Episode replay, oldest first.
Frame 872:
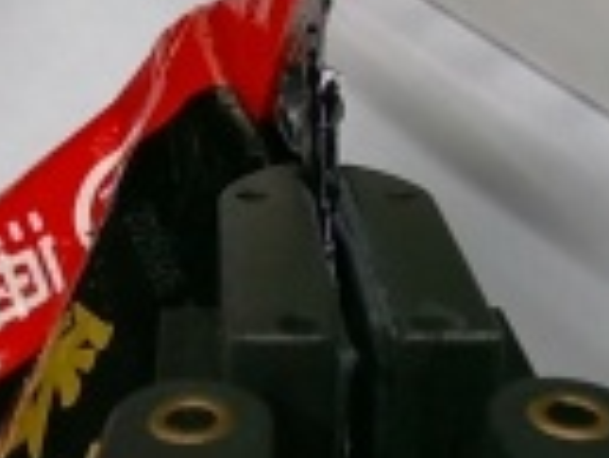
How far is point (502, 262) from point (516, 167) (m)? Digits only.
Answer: 0.024
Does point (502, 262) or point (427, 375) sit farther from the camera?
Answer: point (502, 262)
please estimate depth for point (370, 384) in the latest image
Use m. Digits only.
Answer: 0.080
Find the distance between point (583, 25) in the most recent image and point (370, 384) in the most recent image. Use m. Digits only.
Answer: 0.137
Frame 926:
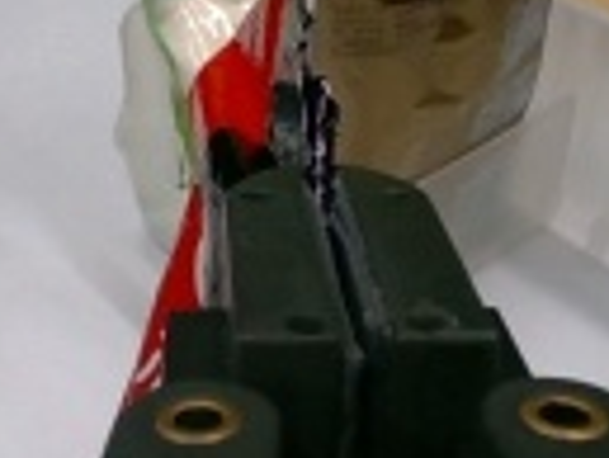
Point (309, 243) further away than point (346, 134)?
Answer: No.
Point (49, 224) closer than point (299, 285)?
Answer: No.
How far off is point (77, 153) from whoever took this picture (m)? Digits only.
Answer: 0.455
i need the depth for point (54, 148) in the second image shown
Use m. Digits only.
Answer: 0.457
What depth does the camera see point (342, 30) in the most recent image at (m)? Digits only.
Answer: 0.270
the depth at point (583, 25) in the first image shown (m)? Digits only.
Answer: 0.198
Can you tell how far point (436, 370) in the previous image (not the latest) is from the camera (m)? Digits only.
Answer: 0.077
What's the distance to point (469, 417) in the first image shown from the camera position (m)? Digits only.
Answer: 0.077
